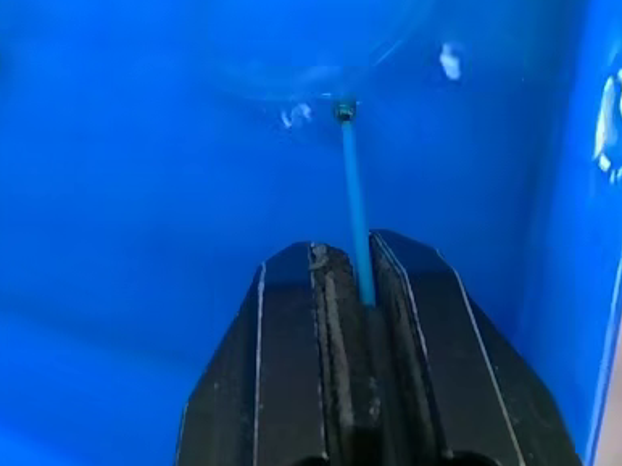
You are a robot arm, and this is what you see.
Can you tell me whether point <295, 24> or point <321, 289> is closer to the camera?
Point <321, 289>.
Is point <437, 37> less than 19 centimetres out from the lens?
Yes.
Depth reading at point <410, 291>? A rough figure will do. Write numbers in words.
Seven centimetres.
